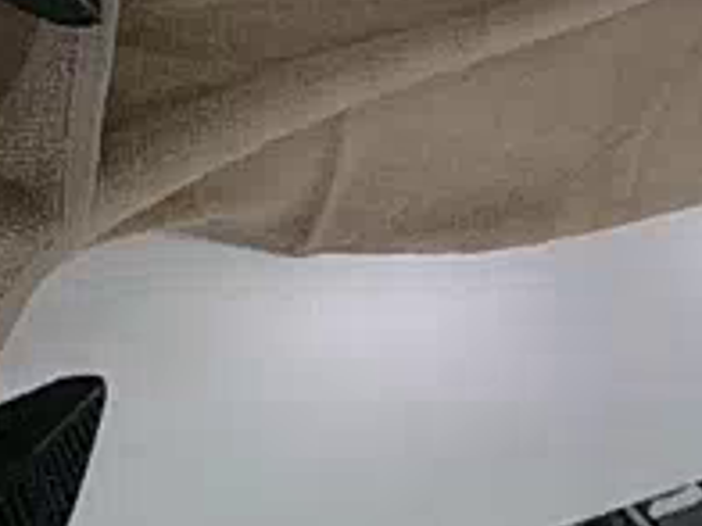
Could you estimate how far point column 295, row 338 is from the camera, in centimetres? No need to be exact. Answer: That's 40cm.
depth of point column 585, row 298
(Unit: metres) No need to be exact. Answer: 0.48m from the camera.
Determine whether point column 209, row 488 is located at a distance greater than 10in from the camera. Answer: yes
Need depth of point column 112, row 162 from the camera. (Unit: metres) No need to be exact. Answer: It's about 0.25m away.
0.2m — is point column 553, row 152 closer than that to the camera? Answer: no
